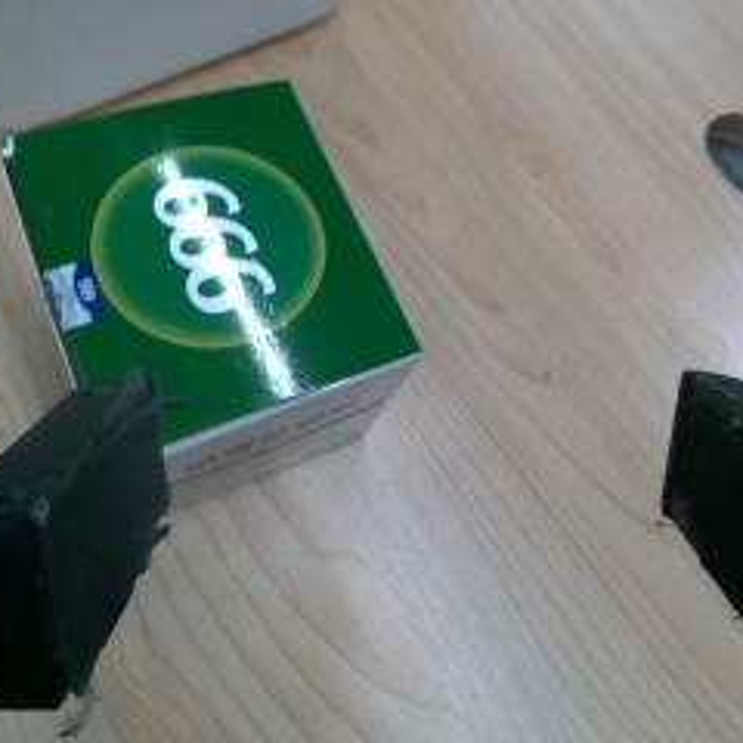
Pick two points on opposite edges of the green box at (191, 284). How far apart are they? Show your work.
Physical span ~ 7.3 cm
Edge pixels: (63, 333), (355, 223)
Span in pixels = sqrt((355 - 63)**2 + (333 - 223)**2) = 312 px
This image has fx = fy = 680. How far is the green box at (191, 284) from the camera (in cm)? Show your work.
Depth = focal length * physical span / span in pixels = 680 * 7.3 / 312 = 15.9 cm
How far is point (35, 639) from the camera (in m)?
0.067
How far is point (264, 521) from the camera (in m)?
0.212
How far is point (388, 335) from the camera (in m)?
0.159
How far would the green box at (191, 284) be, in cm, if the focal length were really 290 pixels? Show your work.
Depth = focal length * physical span / span in pixels = 290 * 7.3 / 312 = 6.8 cm
